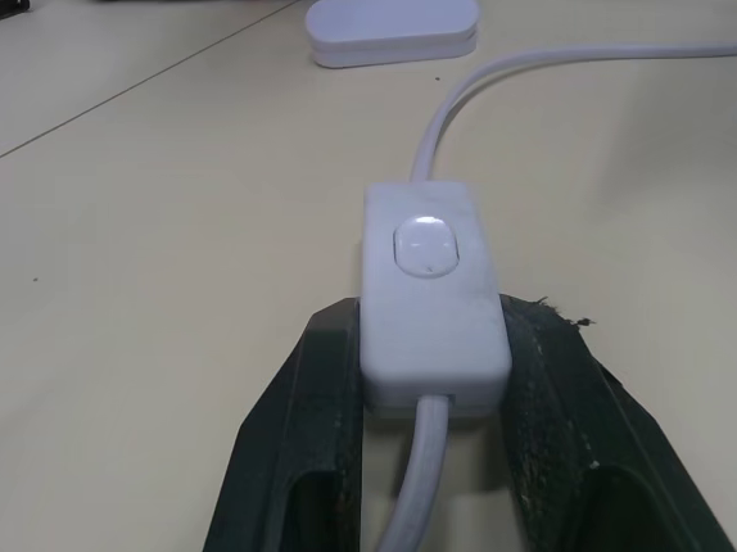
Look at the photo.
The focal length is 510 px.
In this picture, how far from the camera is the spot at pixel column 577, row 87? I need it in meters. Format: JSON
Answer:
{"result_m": 0.179}
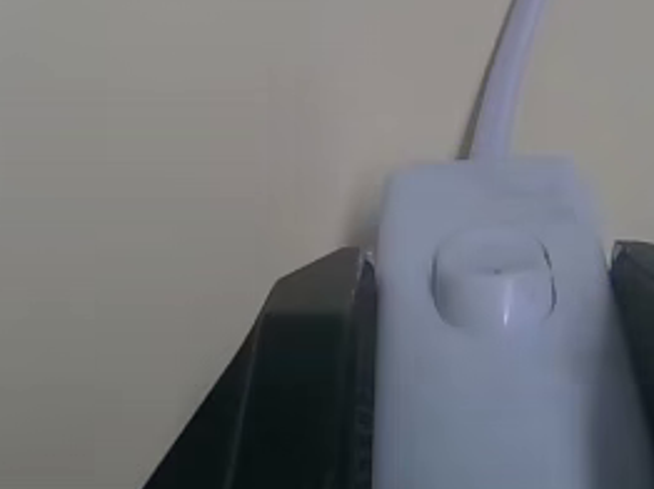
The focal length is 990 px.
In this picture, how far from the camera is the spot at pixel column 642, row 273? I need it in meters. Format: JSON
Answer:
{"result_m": 0.082}
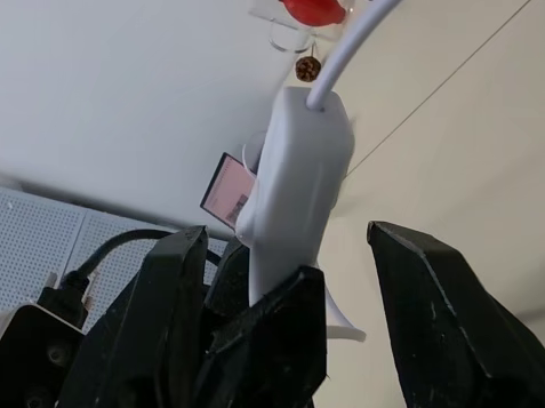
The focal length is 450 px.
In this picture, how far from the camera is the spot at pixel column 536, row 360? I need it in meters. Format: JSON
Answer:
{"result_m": 0.064}
